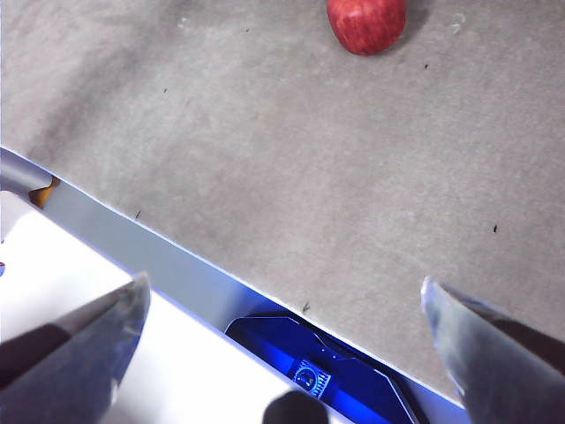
Fingertips to the apple, what's the distance? Reply in plain English.
=> Measured from the fingertips, the apple is 11.7 inches away.
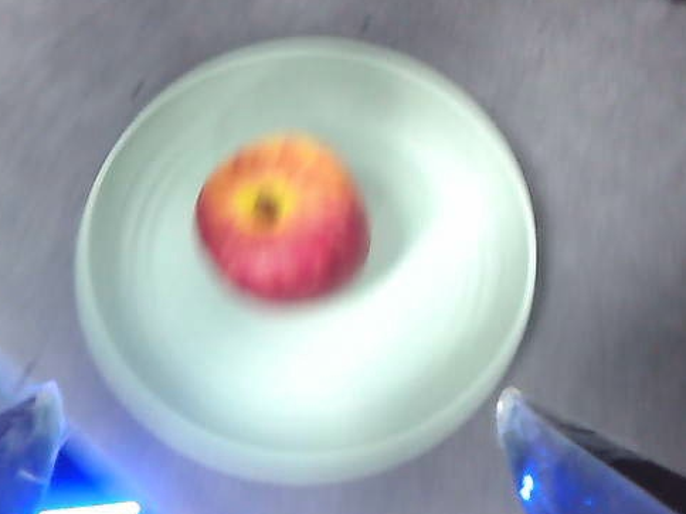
Fingertips to the apple @ (281,220), what's the distance? Reply in plain English.
=> Measured from the fingertips, the apple @ (281,220) is 4.6 inches away.
